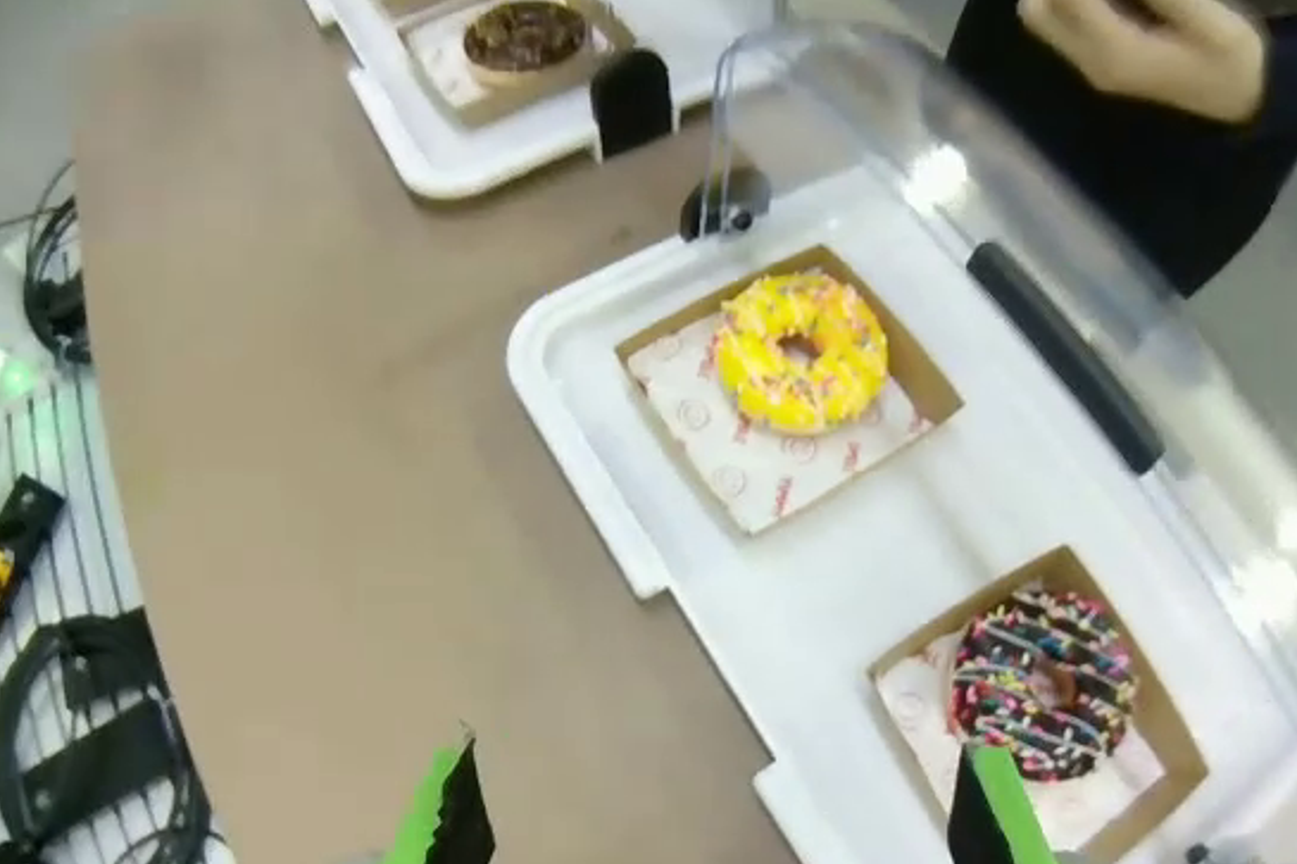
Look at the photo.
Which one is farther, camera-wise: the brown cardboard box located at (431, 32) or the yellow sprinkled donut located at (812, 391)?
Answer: the brown cardboard box
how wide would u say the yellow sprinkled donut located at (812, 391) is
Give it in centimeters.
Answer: Roughly 9.1 cm.
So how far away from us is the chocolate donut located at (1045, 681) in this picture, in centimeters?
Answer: I'd estimate 39.0 cm.
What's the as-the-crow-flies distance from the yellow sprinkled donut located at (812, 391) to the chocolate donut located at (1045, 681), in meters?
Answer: About 0.188 m.
